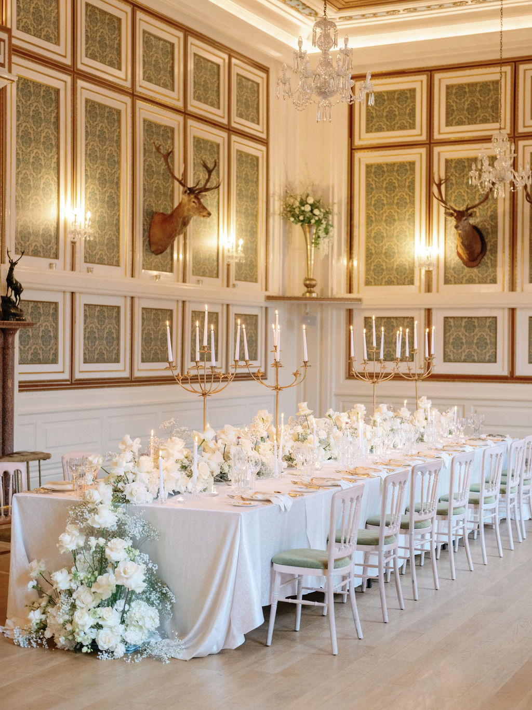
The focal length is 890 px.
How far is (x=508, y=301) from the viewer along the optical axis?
35.8ft

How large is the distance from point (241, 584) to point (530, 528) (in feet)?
15.7

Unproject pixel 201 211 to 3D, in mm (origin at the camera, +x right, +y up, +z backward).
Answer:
(-674, 1506, -9391)

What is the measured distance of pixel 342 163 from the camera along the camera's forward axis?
11773 millimetres

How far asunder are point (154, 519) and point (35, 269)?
12.1ft

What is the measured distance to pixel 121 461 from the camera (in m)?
5.09

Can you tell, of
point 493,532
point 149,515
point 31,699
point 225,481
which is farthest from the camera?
point 493,532

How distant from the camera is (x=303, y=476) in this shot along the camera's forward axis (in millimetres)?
6340

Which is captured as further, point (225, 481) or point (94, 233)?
point (94, 233)

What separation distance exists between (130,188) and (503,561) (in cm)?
512

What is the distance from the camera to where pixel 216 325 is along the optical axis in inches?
412

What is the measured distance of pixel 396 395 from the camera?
1150 cm

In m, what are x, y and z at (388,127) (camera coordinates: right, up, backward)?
(1.58, 2.94, -11.57)

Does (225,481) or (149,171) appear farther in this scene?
(149,171)

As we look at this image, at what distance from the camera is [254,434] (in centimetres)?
659

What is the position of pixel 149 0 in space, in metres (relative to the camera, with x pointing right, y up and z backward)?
(-1.22, 3.71, -9.37)

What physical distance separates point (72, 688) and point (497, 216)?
8333 millimetres

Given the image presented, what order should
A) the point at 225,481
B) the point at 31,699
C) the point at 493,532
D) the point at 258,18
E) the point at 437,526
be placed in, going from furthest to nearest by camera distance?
1. the point at 258,18
2. the point at 493,532
3. the point at 437,526
4. the point at 225,481
5. the point at 31,699

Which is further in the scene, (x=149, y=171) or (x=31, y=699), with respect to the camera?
(x=149, y=171)

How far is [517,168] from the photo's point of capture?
35.6 feet

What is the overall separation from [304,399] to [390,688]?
765cm

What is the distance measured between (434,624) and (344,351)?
21.5 ft

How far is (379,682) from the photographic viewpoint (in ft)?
14.7
